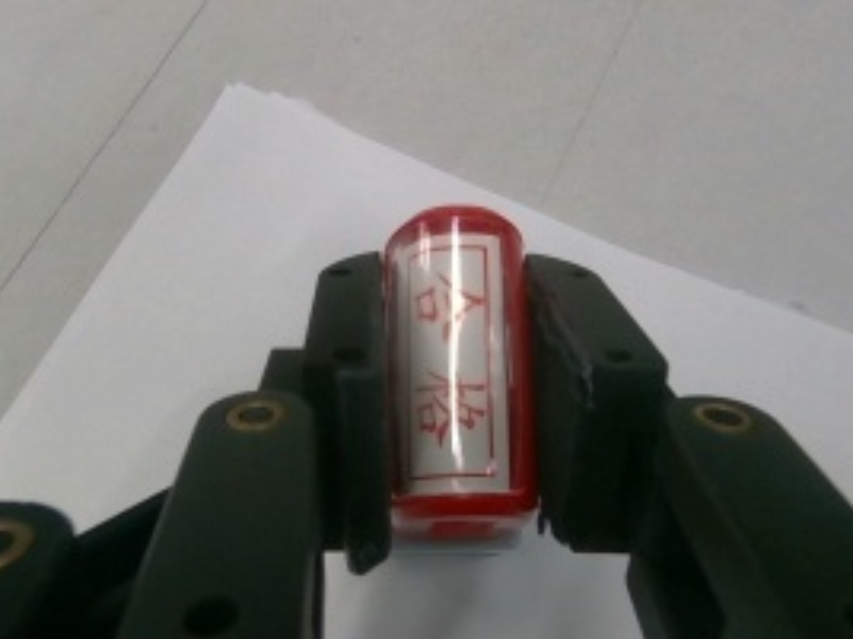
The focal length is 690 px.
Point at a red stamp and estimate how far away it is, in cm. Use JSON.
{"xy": [453, 373], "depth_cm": 10.2}
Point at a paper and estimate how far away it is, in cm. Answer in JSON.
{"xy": [208, 287], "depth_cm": 14.1}
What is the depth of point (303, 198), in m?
0.15
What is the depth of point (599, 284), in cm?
10.4
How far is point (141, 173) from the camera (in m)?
0.15
